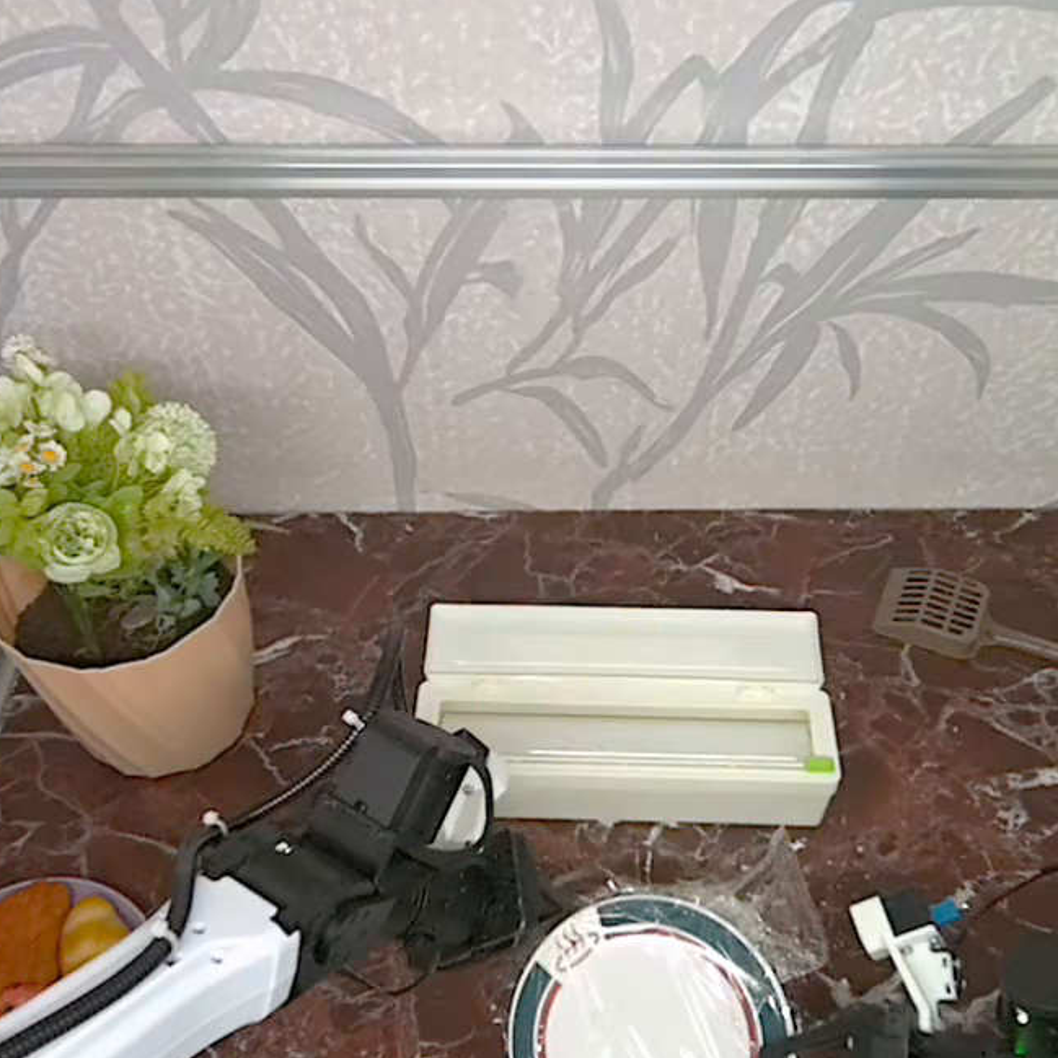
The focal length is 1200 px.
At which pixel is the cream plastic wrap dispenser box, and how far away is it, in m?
(618, 714), 0.972 m
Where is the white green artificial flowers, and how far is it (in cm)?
(88, 496), 85.4 cm
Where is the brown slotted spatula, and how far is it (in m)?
(946, 613), 1.122 m
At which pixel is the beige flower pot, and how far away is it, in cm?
(176, 708), 93.3 cm
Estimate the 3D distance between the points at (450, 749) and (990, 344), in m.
0.73
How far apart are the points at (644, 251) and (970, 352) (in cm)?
33.3
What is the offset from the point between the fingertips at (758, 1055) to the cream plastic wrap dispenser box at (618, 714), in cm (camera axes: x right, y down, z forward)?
-7.6, -19.8, 21.8
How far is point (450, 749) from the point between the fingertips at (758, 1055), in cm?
28.9
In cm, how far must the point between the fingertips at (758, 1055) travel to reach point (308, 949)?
32.1
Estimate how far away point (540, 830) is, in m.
1.00
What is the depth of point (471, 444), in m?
1.21
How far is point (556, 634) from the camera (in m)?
1.03
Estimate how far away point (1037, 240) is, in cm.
104.2
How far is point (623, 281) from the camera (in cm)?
107.1
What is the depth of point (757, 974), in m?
0.77
